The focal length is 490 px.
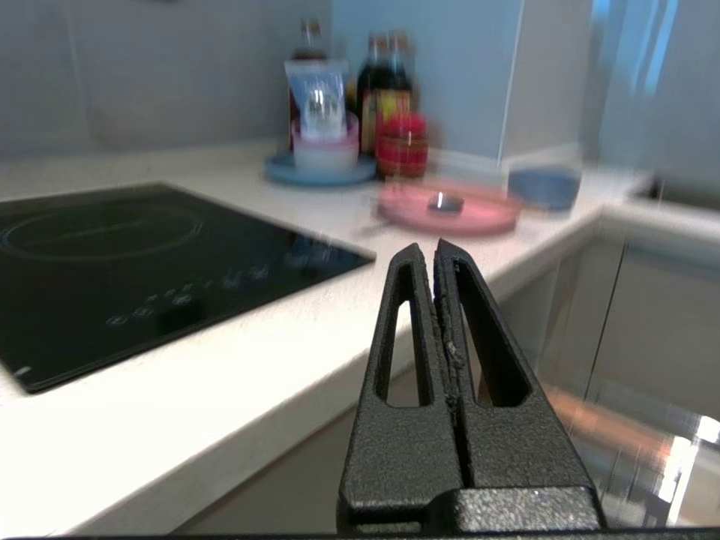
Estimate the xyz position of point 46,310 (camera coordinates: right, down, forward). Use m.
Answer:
(-0.227, 0.029, 0.369)

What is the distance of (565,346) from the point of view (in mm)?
887

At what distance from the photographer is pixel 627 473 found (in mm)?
654

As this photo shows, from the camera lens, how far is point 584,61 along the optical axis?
105.7 cm

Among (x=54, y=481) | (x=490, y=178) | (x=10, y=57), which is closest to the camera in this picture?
(x=54, y=481)

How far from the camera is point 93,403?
28.0cm

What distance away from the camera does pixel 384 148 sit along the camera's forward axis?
82.7cm

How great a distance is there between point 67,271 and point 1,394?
0.170m

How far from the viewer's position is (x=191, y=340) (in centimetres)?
34.3

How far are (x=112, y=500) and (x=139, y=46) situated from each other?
683mm

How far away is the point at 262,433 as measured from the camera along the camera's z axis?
0.284 m

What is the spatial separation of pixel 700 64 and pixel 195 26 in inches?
45.46

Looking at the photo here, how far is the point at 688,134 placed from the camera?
1197 mm

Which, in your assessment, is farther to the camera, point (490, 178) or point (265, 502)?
point (490, 178)

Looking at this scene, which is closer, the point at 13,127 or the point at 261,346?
the point at 261,346

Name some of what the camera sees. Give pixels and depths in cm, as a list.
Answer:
- plate (451, 213): 66.0 cm

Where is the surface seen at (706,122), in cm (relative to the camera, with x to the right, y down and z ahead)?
(86.1, -36.7, 116.2)

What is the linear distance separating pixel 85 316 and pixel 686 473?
687 mm
